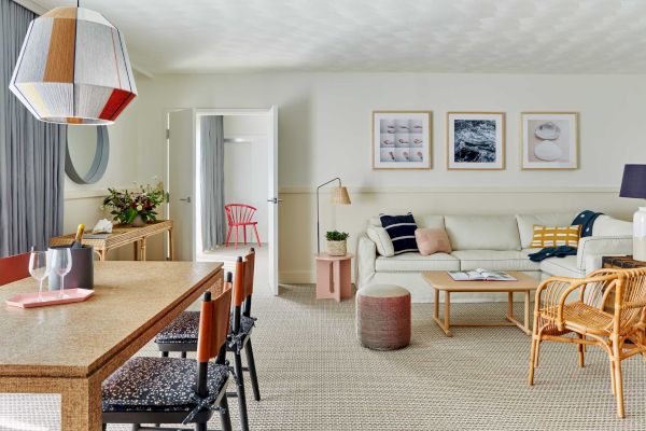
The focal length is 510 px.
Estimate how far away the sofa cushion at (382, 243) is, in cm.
524.2
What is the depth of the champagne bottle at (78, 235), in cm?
210.7
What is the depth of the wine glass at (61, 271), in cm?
194.8
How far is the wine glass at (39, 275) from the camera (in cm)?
193.6
